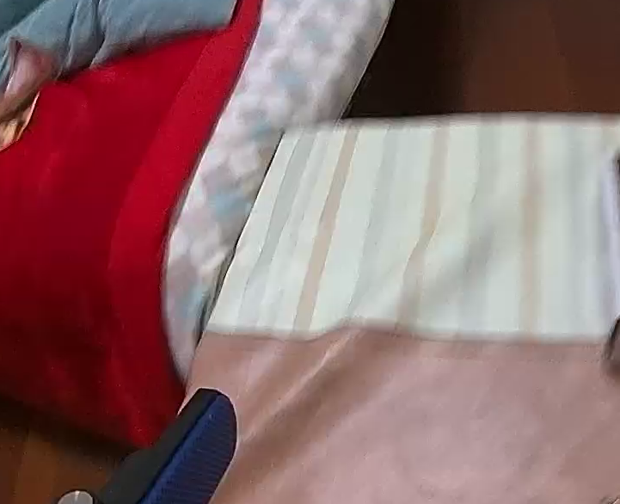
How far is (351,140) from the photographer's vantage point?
468mm

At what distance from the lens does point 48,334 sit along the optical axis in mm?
475

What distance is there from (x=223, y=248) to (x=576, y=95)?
94.2cm

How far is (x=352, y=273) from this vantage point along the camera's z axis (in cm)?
38.2

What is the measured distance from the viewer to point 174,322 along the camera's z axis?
403 mm

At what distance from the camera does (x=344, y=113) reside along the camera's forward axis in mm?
577

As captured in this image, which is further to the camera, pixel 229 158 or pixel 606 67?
pixel 606 67

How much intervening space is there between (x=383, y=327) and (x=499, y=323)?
75 mm

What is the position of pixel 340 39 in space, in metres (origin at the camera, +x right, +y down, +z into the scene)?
(0.028, -0.247, 0.585)

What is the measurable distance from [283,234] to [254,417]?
0.152 m

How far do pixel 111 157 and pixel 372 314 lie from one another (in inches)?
11.48

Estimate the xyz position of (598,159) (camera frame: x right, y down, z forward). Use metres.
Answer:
(0.225, -0.074, 0.367)

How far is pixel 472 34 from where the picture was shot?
4.131 ft

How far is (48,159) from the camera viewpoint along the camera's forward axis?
0.511 metres

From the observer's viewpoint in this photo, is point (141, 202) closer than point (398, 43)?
Yes

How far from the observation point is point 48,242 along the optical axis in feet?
1.438

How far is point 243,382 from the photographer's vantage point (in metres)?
0.354

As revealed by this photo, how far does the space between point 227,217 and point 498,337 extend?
0.236m

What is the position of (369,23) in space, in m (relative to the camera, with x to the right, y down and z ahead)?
(0.065, -0.292, 0.630)

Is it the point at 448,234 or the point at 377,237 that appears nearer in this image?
the point at 448,234

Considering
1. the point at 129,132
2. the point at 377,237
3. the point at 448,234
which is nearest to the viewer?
the point at 448,234

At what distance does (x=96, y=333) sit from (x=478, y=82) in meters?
1.012

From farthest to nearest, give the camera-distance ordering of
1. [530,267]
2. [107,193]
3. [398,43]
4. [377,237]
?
1. [398,43]
2. [107,193]
3. [377,237]
4. [530,267]
